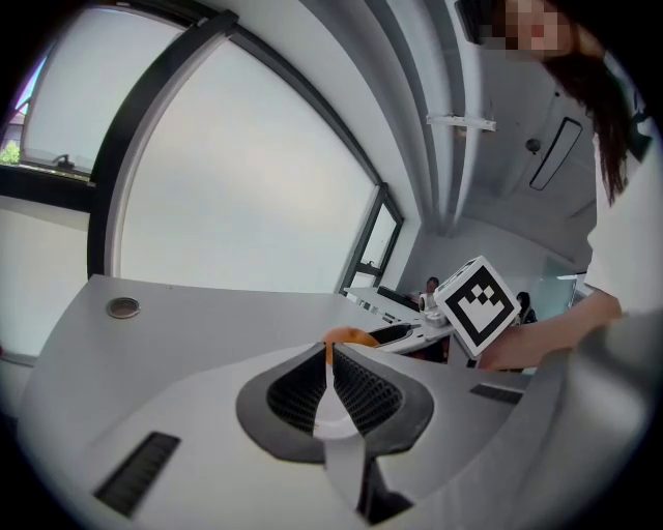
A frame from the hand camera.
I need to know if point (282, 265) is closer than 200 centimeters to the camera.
Yes.

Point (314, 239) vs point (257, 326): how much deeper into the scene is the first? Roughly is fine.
About 79 centimeters.

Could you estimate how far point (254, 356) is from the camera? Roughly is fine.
About 22 centimeters.

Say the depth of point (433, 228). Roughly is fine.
About 245 centimeters.

